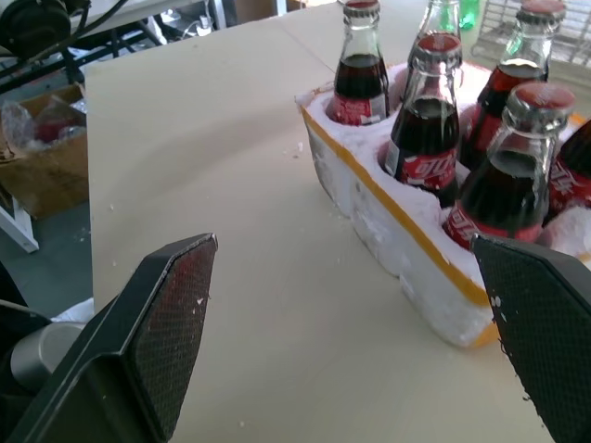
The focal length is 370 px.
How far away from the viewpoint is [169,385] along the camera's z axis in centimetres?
6.8

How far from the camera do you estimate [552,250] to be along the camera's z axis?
7.8 cm

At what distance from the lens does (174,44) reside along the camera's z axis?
749mm

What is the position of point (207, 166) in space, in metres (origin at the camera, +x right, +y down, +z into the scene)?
(-0.112, -0.070, 0.463)

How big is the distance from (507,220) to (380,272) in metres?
0.137

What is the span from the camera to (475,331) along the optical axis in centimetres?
23.7

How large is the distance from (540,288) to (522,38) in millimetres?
247

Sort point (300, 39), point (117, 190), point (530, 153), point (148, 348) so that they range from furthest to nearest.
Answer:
point (300, 39), point (117, 190), point (530, 153), point (148, 348)

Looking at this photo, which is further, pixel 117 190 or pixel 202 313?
pixel 117 190

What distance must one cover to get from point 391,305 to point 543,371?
0.238 m

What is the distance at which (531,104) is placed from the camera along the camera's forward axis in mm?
176

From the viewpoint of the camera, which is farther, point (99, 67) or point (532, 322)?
point (99, 67)

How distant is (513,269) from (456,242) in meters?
0.155

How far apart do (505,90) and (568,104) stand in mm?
100

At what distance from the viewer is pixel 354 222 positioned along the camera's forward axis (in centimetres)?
34.1

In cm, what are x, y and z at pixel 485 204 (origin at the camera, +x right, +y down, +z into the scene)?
(10.8, -1.0, 20.8)

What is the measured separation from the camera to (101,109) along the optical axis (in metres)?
0.600

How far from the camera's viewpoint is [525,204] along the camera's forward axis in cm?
19.9

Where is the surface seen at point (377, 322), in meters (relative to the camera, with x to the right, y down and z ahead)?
(0.066, 0.081, 0.297)

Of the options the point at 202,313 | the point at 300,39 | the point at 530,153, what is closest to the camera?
the point at 202,313

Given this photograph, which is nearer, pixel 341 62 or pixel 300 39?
pixel 341 62

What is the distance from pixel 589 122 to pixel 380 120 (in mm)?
149

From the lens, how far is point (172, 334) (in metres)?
0.070
